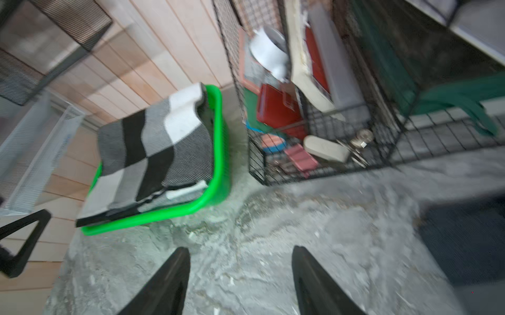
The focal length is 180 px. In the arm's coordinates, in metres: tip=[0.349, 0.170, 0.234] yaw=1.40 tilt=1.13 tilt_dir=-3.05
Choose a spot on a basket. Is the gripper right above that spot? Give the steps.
Basket: pixel (220, 153)
Going straight down, the gripper lands at: (317, 276)
Error right in the picture ≈ -0.109 m
Error up in the picture ≈ 0.165 m
Picture right, in the arm's axes = (cos(yaw), sin(yaw)) = (cos(1.40), sin(1.40)) = (0.170, 0.985)
Picture up, in the arm's axes = (-sin(yaw), cos(yaw)) = (-0.985, 0.170)
Move = error right × picture right + error up × picture up = -0.109 × (0.170, 0.985) + 0.165 × (-0.985, 0.170) = (-0.181, -0.079) m
Goal = tip + move = (0.349, 0.170) + (-0.181, -0.079) = (0.168, 0.091) m
Length of the move = √((-0.181)² + (-0.079)²) = 0.197 m
Lined up (within 0.02 m)? 0.197 ≥ 0.02, so no
